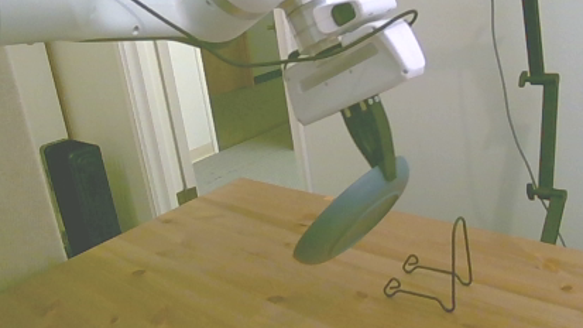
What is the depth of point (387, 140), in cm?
65.3
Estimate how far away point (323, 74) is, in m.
0.672
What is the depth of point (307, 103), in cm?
70.3
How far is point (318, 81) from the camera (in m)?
0.679
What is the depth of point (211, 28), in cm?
63.7
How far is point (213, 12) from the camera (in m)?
0.609
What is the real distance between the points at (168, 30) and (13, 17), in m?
0.212
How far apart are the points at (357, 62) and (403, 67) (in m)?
0.063
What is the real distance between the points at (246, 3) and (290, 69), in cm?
14.6
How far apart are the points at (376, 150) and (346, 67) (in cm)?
10.4
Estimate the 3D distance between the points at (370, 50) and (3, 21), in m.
0.353
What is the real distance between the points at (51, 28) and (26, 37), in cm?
2.0
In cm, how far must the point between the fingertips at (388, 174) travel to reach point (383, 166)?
1.8
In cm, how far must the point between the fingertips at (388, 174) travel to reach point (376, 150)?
3.5
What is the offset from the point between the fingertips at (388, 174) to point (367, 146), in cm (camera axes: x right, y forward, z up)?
-2.6, -0.3, 3.4
